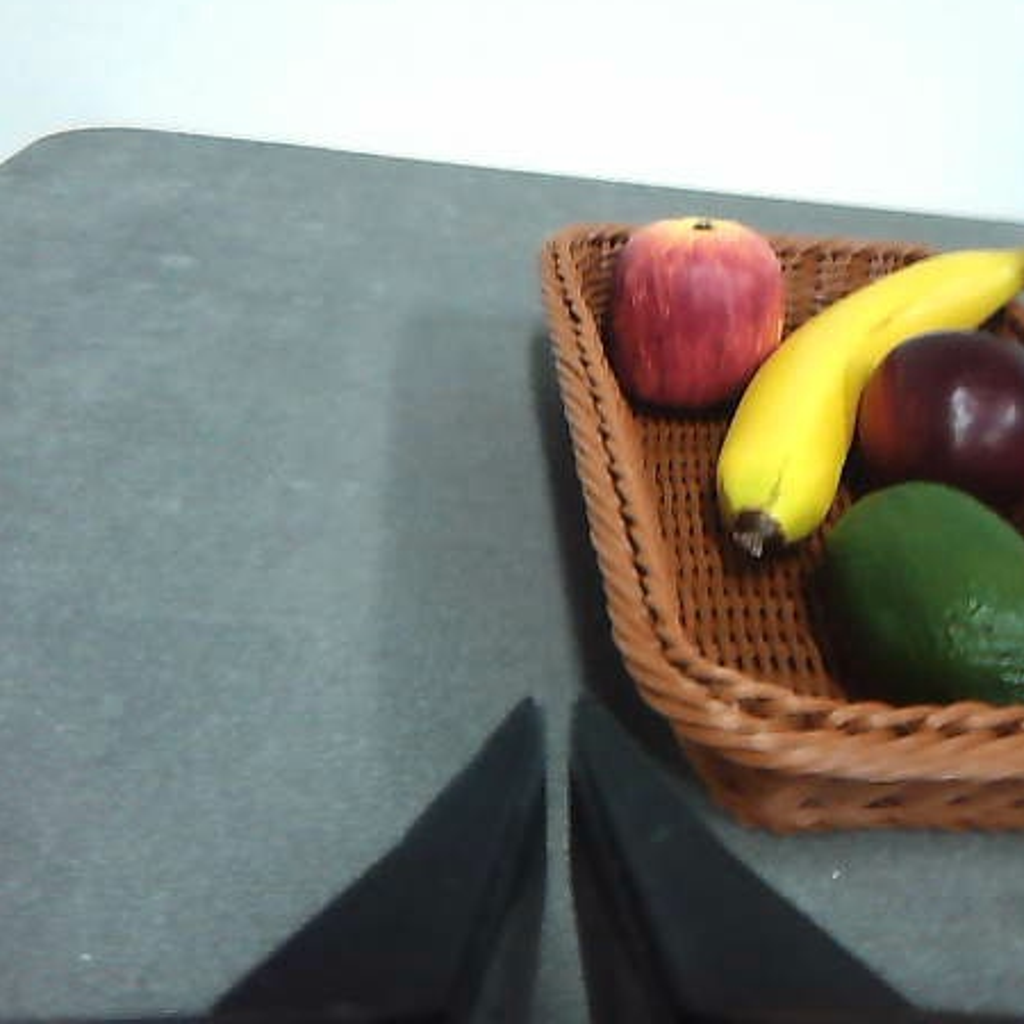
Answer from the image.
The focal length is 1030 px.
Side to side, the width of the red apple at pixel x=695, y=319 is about 0.06 m.
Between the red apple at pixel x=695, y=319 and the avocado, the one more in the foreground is the avocado.
